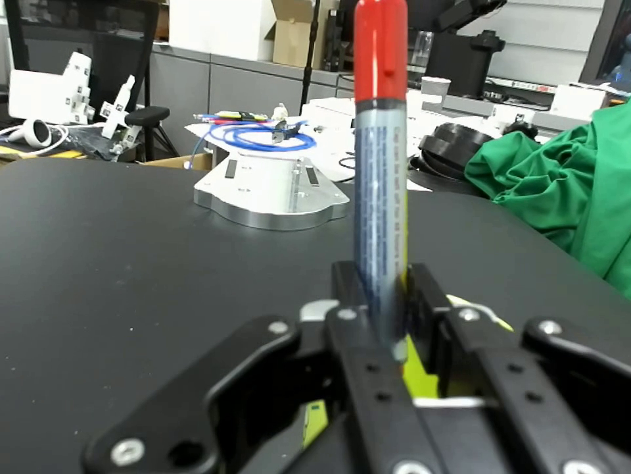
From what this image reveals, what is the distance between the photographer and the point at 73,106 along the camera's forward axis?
63.67 inches

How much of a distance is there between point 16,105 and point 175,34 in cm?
161.2

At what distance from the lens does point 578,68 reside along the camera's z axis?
6.993ft

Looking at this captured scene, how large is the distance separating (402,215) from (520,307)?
0.330m

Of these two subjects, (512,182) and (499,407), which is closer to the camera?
(499,407)

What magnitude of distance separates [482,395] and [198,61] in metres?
3.033

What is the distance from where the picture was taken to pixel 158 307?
1.182 feet

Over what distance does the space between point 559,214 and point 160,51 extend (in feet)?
9.456

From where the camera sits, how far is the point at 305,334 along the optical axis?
0.416ft

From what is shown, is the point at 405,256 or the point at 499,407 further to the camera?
the point at 405,256

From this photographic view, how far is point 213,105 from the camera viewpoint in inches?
112.85

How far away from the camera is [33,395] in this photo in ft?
0.864

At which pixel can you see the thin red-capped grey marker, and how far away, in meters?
[380,171], 0.156 meters

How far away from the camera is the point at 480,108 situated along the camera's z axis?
6.542ft

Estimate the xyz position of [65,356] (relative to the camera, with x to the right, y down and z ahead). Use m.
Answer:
(-0.157, 0.075, 0.297)

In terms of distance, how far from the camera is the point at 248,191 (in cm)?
58.0

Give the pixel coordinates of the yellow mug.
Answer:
(419, 379)

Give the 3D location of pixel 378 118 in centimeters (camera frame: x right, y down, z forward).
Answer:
(2.0, -3.8, 15.5)
